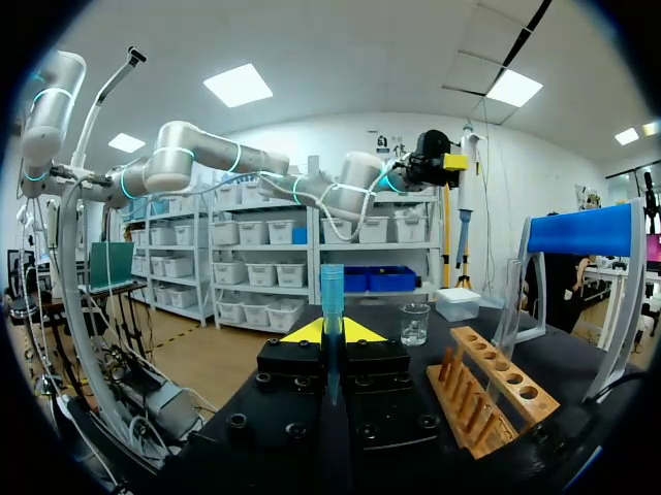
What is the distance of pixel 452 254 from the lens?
2236mm

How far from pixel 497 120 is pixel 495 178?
3.011ft

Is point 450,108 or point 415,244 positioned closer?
point 415,244

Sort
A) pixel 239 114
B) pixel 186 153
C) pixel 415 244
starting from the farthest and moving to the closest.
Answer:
pixel 239 114
pixel 415 244
pixel 186 153

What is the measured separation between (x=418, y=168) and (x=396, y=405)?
0.397m

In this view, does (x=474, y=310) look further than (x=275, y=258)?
No

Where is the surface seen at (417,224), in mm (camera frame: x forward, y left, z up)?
(1801, -723, 150)

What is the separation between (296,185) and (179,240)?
2.383m

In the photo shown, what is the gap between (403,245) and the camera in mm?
1830

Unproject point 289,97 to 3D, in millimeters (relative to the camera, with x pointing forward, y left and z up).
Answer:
(2079, 518, 1661)

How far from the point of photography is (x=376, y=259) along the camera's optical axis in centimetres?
240.2

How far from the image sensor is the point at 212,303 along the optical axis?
7.679ft

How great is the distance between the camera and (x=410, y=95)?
1.984 meters

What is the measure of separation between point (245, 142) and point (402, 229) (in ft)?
7.783

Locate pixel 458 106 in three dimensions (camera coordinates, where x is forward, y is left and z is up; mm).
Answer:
(2015, -1542, 1686)

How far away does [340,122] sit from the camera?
246.1cm

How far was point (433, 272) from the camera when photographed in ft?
6.975

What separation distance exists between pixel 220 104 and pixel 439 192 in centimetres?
263.6

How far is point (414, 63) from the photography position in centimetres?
143.6

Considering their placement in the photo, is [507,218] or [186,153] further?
[507,218]

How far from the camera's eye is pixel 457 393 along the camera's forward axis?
0.191 metres

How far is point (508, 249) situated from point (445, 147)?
106.36 inches

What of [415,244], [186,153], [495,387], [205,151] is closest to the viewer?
[495,387]
